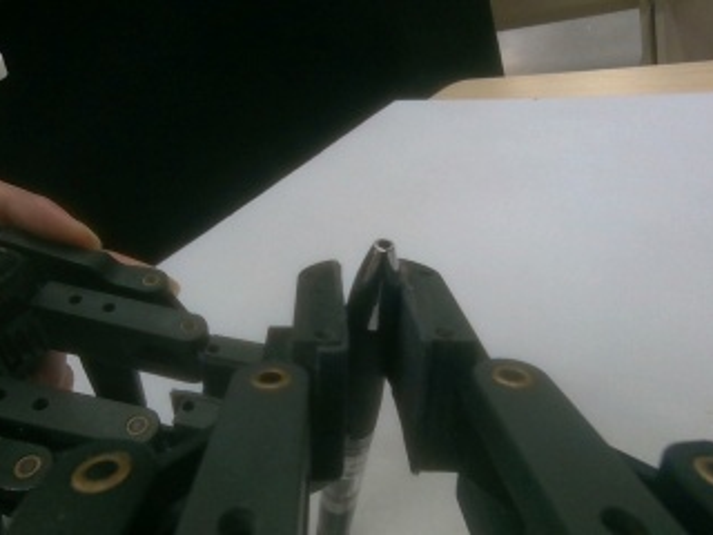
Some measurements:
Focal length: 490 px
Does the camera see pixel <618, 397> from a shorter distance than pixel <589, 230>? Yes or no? Yes.
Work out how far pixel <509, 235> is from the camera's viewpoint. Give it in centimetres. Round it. Roughly 30 cm.
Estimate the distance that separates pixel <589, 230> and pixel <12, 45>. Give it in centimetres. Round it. Roughly 111 cm.
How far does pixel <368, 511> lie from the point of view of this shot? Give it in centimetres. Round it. Roughly 19 cm.
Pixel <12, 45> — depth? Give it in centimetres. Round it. Roughly 91 cm.
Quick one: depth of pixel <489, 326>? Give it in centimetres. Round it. Roughly 25 cm.
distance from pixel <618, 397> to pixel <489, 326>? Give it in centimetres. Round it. Roughly 7 cm.
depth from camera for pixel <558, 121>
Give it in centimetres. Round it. Roughly 39 cm.
